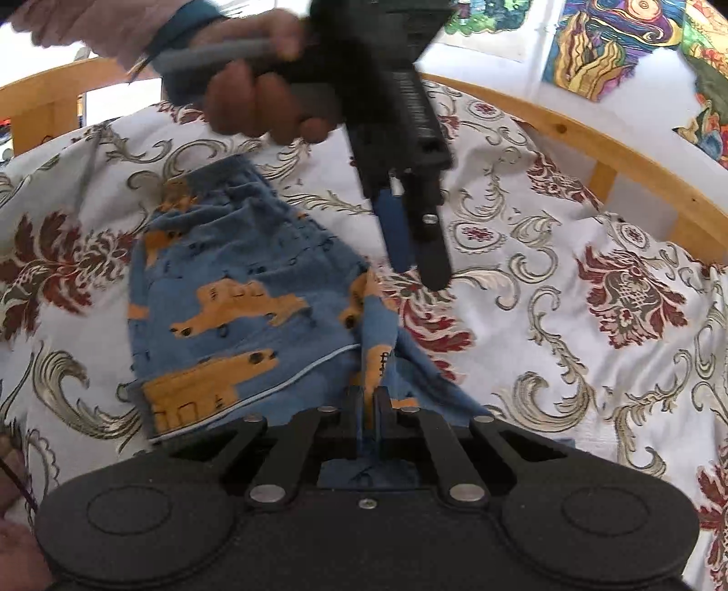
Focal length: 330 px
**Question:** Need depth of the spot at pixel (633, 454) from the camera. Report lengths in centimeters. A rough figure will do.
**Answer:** around 18 cm

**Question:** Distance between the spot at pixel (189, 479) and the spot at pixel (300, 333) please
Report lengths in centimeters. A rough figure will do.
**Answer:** around 14 cm

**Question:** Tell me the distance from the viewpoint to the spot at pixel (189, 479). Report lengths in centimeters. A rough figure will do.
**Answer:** around 5 cm

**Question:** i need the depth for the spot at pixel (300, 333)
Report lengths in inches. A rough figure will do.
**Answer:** around 8 in

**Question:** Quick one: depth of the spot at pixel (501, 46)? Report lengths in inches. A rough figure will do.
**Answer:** around 21 in

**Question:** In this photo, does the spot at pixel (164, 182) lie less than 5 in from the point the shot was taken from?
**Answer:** no

